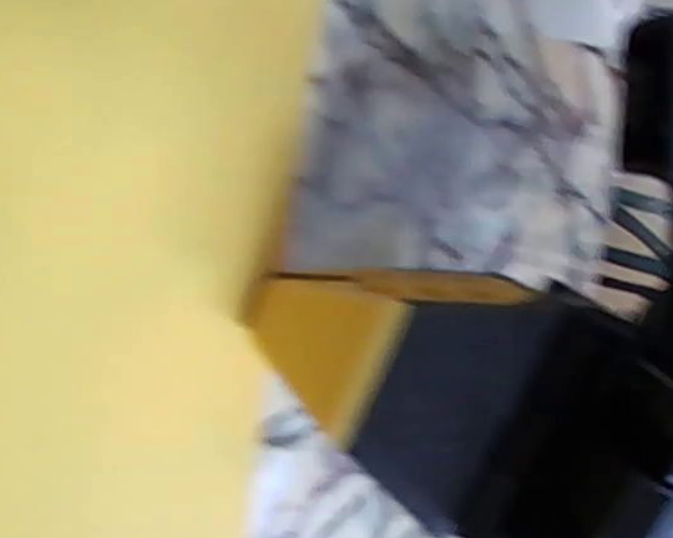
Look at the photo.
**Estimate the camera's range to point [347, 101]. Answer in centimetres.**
about 22.5 cm

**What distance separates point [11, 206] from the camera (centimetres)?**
about 12.9 cm

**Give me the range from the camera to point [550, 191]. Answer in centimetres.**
about 46.1 cm

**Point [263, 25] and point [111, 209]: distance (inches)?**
about 2.4 in

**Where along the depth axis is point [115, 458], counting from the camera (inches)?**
about 6.5 in

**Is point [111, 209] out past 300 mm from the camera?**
no

